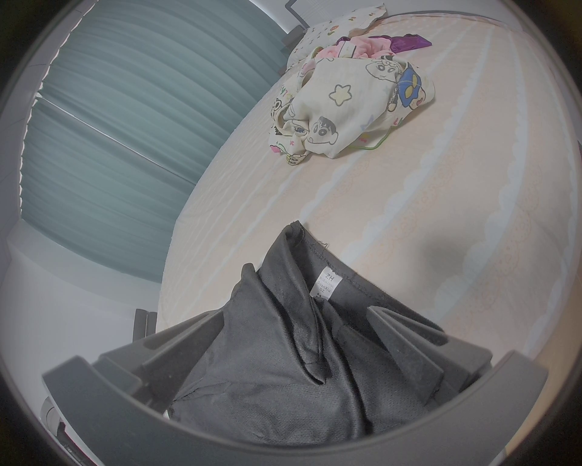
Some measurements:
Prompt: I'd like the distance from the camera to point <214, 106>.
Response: 1041 mm.

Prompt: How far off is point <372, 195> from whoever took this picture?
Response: Maybe 135 mm.

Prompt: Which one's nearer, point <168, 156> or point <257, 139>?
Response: Point <257, 139> is the nearer one.

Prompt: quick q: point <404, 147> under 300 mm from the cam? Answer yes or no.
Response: Yes.

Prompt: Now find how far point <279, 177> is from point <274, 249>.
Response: My estimate is 151 mm.

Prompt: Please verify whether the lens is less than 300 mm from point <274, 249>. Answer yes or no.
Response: Yes.

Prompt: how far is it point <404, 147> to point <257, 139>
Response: Estimated: 434 mm.

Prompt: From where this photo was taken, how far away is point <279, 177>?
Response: It's about 257 mm away.

